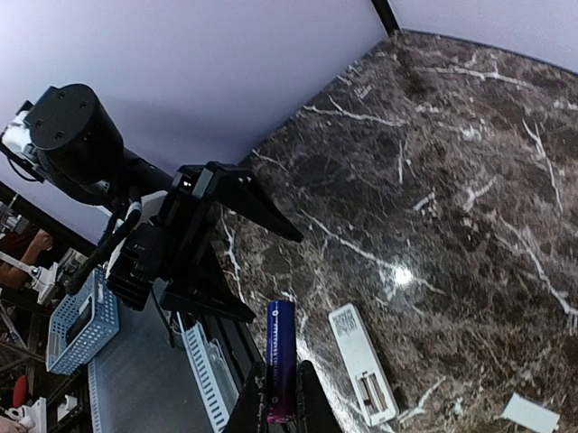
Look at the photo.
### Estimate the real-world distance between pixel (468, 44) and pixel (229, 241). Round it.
26 in.

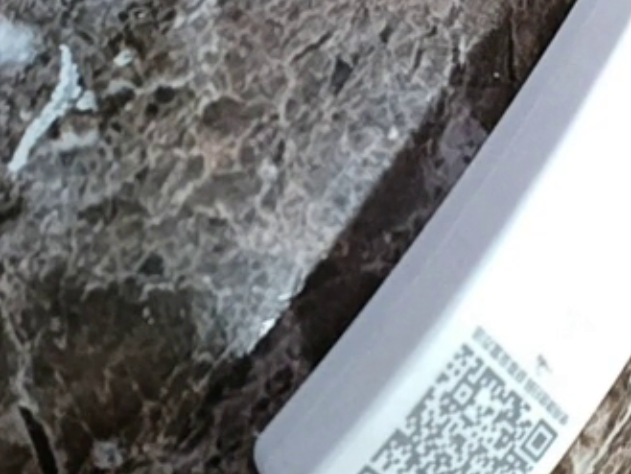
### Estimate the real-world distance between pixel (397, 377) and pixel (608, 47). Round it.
2 in.

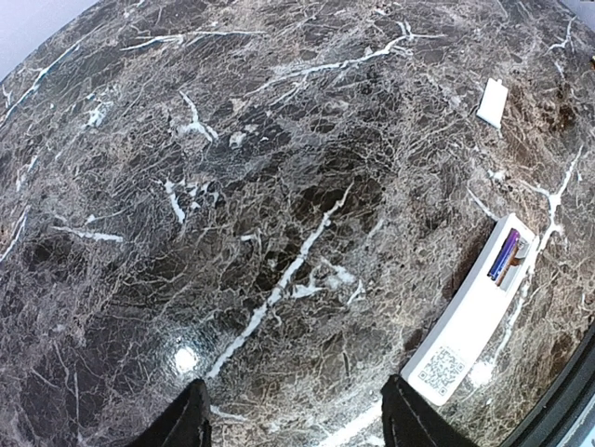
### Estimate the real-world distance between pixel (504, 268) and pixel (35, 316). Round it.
15 in.

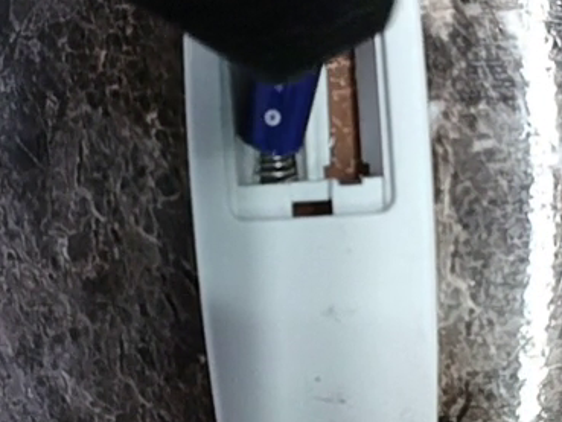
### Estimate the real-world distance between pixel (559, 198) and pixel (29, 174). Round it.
4 in.

